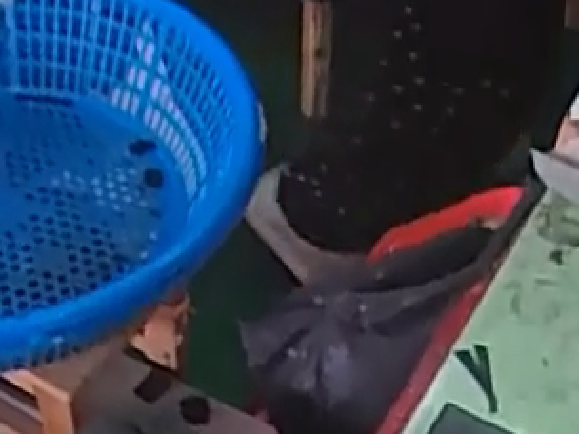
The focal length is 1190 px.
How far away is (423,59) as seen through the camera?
1.446 metres

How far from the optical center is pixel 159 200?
48.88 inches

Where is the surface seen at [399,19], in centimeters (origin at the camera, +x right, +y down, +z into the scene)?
(13.2, -23.8, 145.5)

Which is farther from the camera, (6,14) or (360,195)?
(360,195)

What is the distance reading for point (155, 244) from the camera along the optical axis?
3.971 ft

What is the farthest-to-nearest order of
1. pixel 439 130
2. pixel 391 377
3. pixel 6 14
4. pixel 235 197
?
pixel 439 130, pixel 6 14, pixel 235 197, pixel 391 377

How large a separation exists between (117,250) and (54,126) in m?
0.229

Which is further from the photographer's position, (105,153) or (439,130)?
(439,130)

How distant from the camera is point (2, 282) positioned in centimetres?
115.0

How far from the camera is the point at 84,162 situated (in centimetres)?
128.1

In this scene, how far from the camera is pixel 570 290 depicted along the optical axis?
826 millimetres

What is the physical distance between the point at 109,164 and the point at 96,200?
0.059 metres

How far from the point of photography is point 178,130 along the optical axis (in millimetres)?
1291

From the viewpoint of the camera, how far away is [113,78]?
134.3 cm

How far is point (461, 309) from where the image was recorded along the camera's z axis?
0.825 m

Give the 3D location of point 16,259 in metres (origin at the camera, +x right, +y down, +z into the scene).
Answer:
(-0.269, 0.042, 1.171)

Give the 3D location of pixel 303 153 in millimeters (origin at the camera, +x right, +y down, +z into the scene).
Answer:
(20, -92, 1728)

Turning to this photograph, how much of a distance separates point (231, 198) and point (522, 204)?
405 mm

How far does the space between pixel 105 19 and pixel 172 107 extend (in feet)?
0.416

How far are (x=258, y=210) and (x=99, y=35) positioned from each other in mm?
440

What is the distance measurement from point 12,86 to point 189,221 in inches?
11.35

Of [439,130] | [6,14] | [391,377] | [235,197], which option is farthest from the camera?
[439,130]

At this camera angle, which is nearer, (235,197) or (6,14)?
(235,197)
